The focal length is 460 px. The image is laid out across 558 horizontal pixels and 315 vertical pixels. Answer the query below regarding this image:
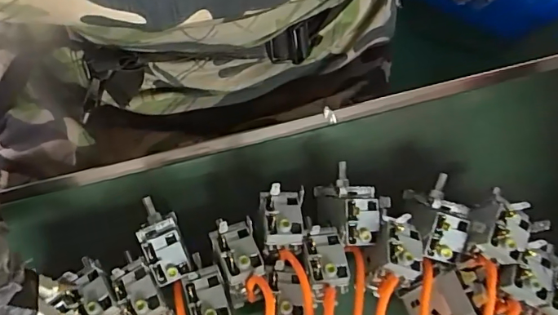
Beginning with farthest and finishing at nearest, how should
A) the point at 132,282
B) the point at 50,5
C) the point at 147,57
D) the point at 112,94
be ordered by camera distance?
the point at 112,94
the point at 147,57
the point at 132,282
the point at 50,5

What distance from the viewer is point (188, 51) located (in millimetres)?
329

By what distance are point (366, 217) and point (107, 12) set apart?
0.653 feet

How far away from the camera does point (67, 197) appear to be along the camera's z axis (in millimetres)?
329

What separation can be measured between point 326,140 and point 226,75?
0.09 metres

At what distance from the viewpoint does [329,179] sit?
34.1 centimetres

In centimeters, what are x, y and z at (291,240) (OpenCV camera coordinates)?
(0.7, 5.0, 28.4)

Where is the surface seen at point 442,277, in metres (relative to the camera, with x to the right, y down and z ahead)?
(0.101, 0.075, 0.305)

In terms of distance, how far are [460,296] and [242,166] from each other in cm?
16.3

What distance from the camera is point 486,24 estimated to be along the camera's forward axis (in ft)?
4.00

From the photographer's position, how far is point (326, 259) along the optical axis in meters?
0.28

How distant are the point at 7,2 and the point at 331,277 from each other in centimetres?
23.6

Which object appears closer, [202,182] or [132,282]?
[132,282]

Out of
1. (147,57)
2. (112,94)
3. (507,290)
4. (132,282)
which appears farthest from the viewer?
(112,94)

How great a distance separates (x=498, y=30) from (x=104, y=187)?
1.13 meters

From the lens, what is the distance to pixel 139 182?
333mm

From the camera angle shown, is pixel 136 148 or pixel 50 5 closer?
pixel 50 5

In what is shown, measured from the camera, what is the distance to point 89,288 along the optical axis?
0.27 m

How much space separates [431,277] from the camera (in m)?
0.30

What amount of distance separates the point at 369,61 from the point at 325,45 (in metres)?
0.08

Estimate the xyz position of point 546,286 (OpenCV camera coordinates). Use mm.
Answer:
(159, 77, 300)

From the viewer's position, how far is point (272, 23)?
318mm

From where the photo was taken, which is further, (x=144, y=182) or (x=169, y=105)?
(x=169, y=105)
